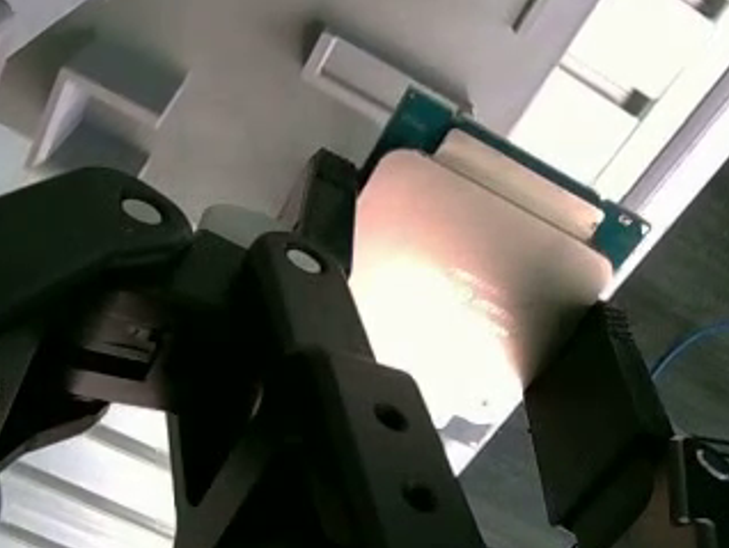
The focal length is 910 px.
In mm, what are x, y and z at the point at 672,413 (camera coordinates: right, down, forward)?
(486, 221, 1411)

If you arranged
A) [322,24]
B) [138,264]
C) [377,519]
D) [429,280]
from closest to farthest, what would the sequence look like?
1. [377,519]
2. [138,264]
3. [429,280]
4. [322,24]

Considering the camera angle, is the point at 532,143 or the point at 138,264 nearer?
the point at 138,264

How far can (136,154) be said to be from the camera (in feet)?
1.073

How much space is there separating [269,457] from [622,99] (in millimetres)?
267

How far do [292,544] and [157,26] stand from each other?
0.861 ft

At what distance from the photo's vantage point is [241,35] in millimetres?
310

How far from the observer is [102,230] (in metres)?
0.102

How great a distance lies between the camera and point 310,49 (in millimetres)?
312

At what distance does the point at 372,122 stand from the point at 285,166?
0.036 meters

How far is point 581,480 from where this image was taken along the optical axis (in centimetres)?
13.2

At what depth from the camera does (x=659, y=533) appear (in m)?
0.107

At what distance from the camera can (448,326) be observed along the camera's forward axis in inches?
5.96

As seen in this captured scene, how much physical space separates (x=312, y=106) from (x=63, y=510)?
0.766 feet

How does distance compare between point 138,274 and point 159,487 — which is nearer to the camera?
point 138,274

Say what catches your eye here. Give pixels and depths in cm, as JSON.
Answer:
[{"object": "cpu", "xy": [471, 264], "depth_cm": 14.7}]

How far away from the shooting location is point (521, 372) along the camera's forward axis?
15.6 centimetres

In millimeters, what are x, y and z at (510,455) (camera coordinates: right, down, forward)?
(234, 292, 1440)
